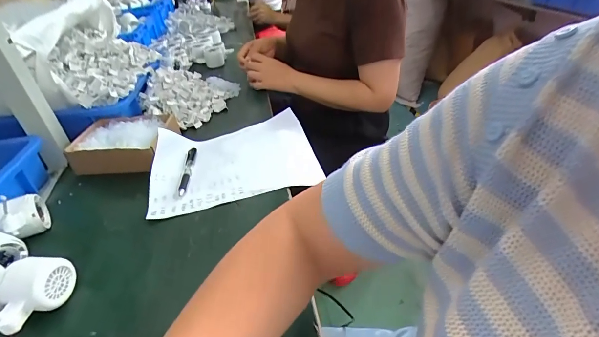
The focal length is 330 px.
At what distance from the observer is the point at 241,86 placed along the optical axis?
896 millimetres

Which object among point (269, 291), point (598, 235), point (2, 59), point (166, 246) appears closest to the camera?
point (598, 235)

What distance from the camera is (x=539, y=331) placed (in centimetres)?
15.9

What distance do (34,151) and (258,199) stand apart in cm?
43.1

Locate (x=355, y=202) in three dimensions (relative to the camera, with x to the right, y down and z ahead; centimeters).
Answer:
(4.2, 2.6, 24.7)

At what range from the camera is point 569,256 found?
0.509ft

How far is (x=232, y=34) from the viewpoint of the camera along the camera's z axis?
146.4 cm

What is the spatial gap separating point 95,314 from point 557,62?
1.604 feet

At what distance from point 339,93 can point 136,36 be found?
714mm

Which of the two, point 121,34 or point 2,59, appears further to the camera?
point 121,34

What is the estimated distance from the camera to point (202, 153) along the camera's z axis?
0.64m

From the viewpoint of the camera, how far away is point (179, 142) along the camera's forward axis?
0.65 metres

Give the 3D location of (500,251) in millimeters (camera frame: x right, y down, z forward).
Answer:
(106, 44, 173)

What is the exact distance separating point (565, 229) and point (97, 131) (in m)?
0.75

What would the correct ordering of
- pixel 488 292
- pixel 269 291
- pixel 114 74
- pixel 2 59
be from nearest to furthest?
pixel 488 292 → pixel 269 291 → pixel 2 59 → pixel 114 74

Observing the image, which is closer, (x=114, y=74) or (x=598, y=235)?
(x=598, y=235)

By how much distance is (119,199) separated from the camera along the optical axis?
57.7cm

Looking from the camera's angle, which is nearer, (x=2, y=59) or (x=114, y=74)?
(x=2, y=59)

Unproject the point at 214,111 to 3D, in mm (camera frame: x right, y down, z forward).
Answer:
(-206, -139, 794)

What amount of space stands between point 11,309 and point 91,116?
44.4 cm

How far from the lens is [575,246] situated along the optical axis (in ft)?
0.51

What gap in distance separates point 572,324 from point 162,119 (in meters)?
0.70

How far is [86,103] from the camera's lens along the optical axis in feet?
2.23
